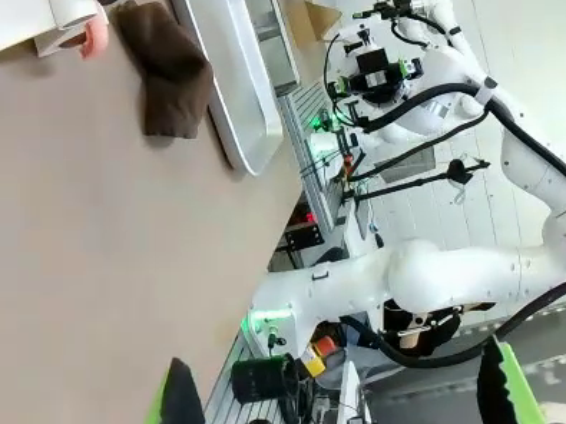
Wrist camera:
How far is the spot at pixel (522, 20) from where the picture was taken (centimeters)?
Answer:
Measured from the camera, the spot at pixel (522, 20) is 357.1 cm away.
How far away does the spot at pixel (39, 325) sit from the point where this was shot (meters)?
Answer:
The spot at pixel (39, 325) lies at roughly 0.308 m from the camera.
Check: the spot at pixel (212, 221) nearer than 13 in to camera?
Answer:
No
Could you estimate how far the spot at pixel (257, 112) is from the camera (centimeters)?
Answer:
The depth of the spot at pixel (257, 112) is 91.7 cm.
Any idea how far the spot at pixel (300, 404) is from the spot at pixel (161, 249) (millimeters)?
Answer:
A straight line from the spot at pixel (300, 404) to the spot at pixel (161, 249) would be 726 mm long.
